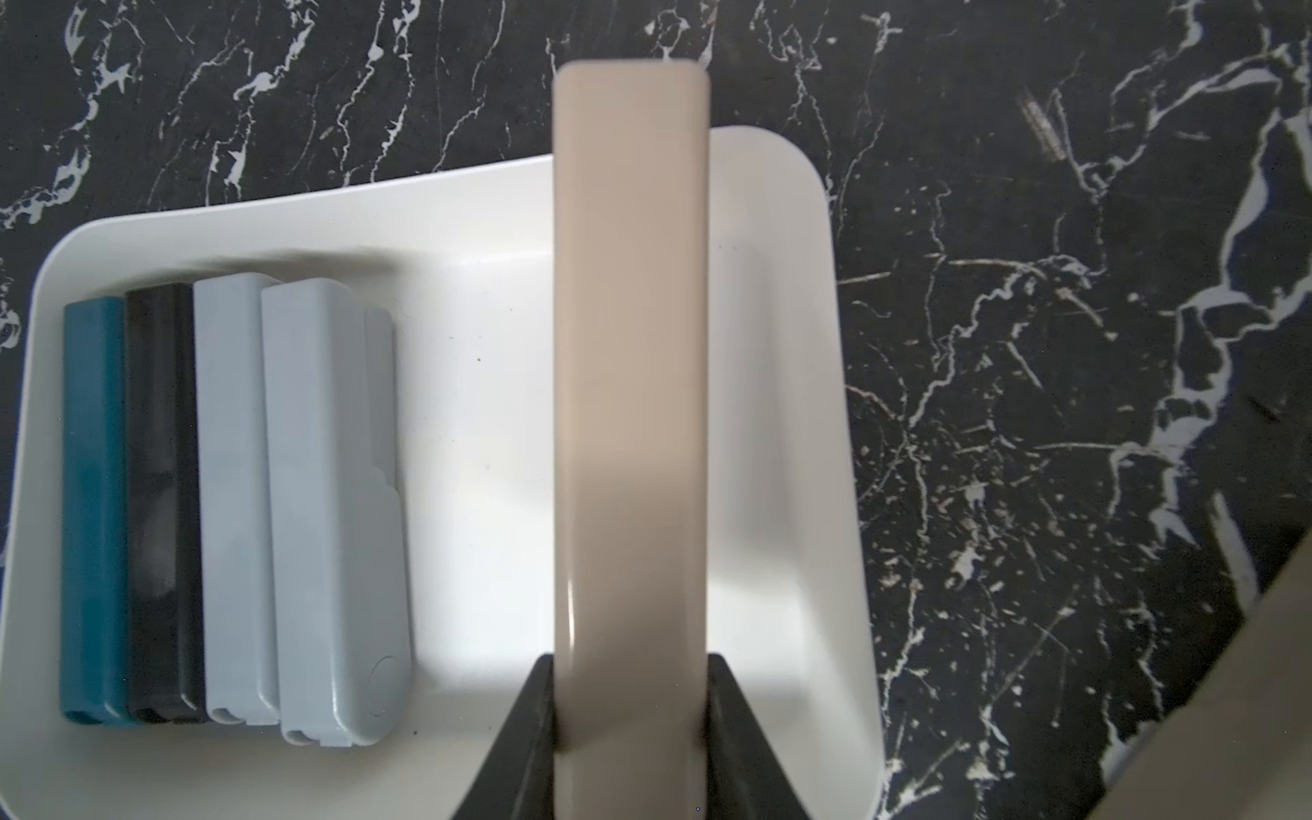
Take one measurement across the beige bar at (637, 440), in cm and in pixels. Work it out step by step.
Actual size ~ 2.4 cm
Edges: (555, 440), (706, 440)
Size in the image = 706 - 555 = 151 px
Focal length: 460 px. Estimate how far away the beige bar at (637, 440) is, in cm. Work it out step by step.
Distance = focal length * actual size / size in the image = 460 * 2.4 / 151 = 7.3 cm
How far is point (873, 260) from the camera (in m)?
0.168
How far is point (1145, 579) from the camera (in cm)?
14.5
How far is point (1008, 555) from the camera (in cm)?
15.1
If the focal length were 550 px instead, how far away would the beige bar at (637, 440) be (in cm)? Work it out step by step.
Distance = focal length * actual size / size in the image = 550 * 2.4 / 151 = 8.7 cm
